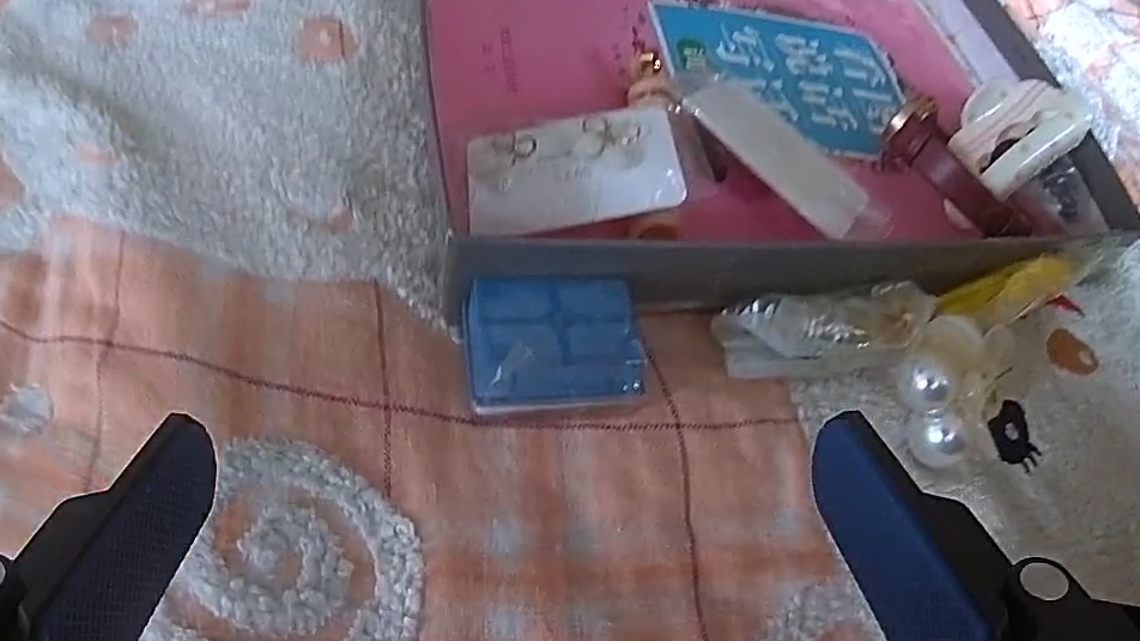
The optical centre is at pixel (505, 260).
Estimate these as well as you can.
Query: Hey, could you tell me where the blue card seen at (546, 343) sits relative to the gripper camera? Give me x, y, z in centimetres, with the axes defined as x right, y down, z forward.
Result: (0.9, 2.9, 17.6)
